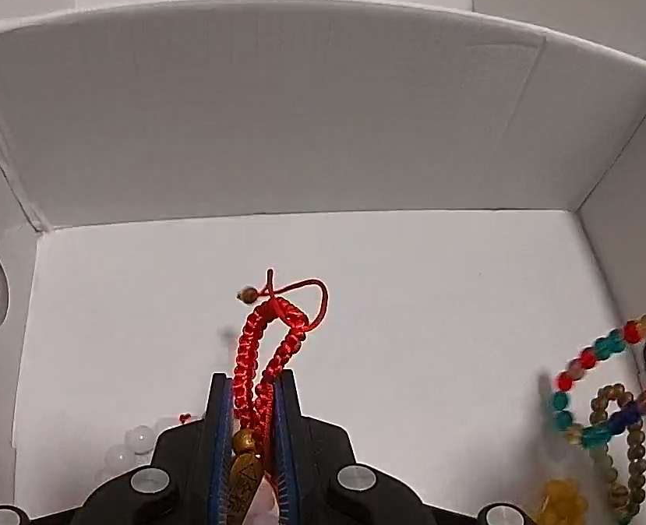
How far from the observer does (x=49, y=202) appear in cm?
20.1

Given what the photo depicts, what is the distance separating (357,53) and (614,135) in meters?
0.162

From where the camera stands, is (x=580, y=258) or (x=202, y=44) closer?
(x=202, y=44)

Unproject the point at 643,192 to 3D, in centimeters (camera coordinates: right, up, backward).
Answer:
(18.3, 4.0, -22.5)

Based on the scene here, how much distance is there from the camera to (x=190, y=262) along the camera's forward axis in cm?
22.2

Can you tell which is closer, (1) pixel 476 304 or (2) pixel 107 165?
(2) pixel 107 165

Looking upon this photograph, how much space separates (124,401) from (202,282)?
0.066 meters

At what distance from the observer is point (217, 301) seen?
21.3cm

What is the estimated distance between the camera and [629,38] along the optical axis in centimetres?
21.6

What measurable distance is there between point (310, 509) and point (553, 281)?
9.06 inches

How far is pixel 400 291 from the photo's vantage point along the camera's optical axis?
23.2cm

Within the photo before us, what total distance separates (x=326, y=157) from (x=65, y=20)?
0.126 metres

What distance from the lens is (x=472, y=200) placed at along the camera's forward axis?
0.261 m

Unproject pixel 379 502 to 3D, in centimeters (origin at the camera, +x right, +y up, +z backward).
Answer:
(1.0, -3.7, -6.8)

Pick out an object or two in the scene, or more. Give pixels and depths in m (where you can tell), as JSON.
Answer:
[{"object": "white cardboard box", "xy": [299, 139], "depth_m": 0.203}, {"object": "red braided bracelet", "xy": [272, 332]}]

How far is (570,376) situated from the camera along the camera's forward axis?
0.196m

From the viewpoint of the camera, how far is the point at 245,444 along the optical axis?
10.5cm

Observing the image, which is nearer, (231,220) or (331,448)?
(331,448)
